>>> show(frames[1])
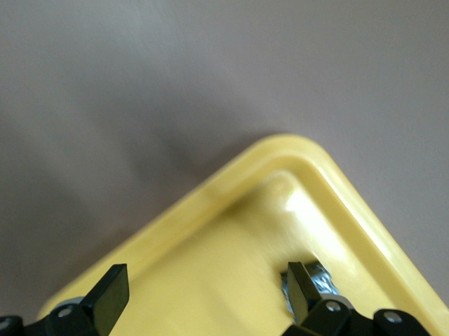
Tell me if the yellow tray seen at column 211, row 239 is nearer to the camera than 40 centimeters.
Yes.

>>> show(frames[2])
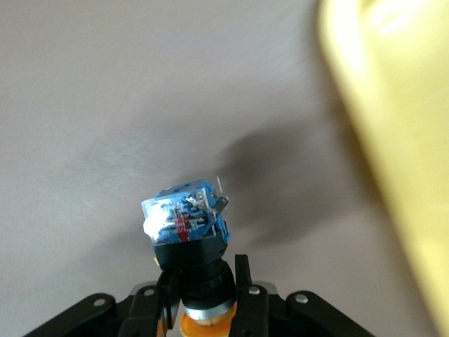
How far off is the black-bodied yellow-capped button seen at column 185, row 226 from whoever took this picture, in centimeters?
12.8

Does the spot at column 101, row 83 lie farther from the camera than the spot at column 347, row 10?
Yes.

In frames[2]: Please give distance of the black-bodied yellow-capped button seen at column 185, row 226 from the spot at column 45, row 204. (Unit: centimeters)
15.4

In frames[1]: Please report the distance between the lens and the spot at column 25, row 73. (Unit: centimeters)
23.5

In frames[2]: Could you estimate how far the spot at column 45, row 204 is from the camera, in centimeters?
21.6

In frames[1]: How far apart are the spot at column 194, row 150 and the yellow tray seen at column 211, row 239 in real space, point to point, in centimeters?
7.3

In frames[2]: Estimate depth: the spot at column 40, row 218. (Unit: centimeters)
22.1

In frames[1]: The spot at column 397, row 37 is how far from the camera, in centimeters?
20.2

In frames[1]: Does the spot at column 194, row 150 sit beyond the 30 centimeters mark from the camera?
No.

